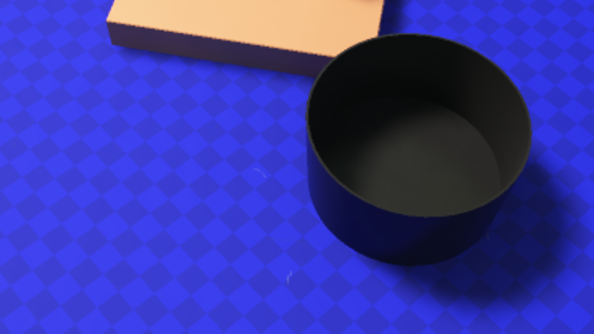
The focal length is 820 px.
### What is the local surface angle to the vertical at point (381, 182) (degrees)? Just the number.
90

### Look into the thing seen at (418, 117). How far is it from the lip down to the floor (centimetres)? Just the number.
4

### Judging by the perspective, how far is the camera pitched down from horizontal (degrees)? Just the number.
58

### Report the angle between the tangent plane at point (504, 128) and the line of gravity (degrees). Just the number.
3

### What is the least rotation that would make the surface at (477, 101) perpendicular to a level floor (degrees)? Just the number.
3

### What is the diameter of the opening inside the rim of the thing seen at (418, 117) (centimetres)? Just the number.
9

